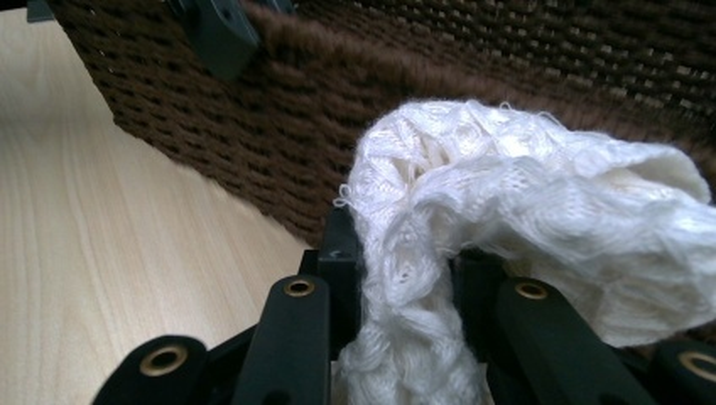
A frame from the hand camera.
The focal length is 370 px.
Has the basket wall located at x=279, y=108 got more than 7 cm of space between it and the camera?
Yes
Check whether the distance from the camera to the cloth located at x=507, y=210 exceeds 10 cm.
No
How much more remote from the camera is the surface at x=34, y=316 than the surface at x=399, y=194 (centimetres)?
9.1
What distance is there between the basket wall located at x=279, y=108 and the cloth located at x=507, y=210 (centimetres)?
10.5
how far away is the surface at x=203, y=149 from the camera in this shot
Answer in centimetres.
20.3
